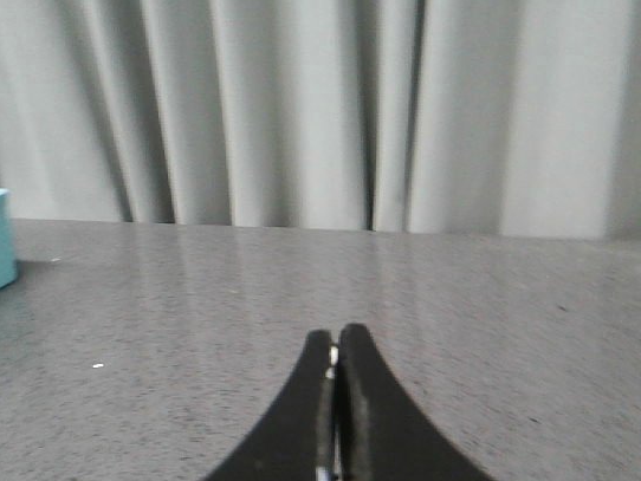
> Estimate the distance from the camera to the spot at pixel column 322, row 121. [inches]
28.5
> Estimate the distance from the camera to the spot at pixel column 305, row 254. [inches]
27.4
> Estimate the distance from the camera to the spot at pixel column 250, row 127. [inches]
29.8
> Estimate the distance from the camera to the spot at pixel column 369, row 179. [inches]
29.7
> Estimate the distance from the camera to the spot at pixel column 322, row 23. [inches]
26.6
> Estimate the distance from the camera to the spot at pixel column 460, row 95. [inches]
26.5
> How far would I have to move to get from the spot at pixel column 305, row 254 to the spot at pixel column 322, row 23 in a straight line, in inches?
10.8
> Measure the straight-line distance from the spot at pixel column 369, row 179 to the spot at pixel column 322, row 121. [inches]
3.9
